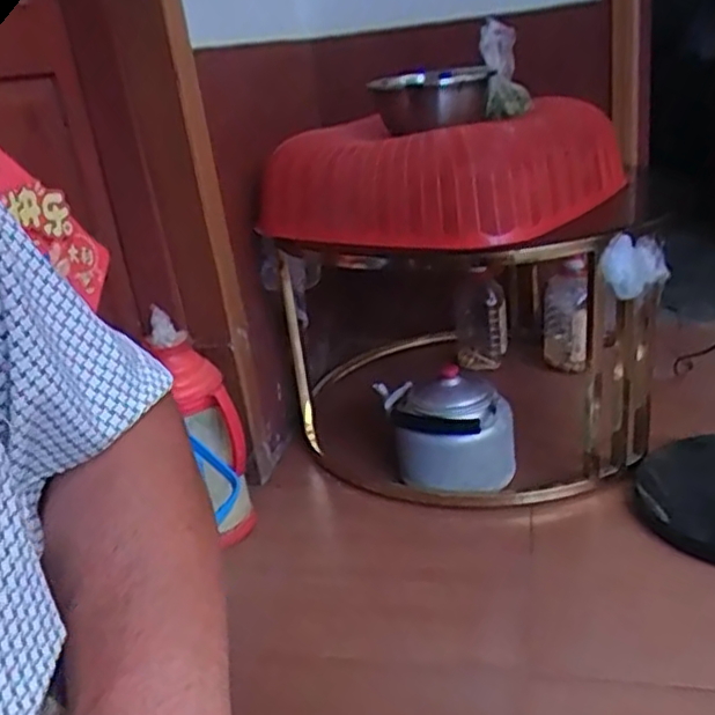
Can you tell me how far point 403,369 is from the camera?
174.5cm

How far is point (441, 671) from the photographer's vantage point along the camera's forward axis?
0.96 meters

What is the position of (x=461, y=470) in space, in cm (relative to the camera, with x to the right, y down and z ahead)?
(17.6, 19.2, 125.2)

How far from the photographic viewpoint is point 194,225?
117.9 centimetres

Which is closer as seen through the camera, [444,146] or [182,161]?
[444,146]

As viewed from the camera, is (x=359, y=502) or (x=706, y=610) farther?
(x=359, y=502)

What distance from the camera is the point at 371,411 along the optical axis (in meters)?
1.40

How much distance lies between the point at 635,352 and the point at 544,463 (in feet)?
0.90

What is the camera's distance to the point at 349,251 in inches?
45.11

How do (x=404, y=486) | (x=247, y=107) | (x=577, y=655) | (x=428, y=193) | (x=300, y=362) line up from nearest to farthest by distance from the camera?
(x=577, y=655) < (x=428, y=193) < (x=404, y=486) < (x=300, y=362) < (x=247, y=107)

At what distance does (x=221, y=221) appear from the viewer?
1.21 metres

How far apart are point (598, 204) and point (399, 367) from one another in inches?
27.36

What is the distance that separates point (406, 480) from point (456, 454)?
0.10 metres

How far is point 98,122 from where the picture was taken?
1103 millimetres

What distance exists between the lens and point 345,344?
1964mm

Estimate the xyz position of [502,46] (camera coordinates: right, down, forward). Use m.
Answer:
(0.219, -0.468, 1.110)

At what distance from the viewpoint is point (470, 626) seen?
1.01 metres

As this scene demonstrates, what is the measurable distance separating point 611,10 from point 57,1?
0.83m

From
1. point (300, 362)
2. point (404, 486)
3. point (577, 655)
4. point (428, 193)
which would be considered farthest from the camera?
point (300, 362)

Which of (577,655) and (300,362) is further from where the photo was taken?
(300,362)

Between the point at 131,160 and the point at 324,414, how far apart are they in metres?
0.62

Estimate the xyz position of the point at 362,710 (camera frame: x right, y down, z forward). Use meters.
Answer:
(0.007, 0.468, 0.976)

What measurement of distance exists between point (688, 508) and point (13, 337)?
1111 mm
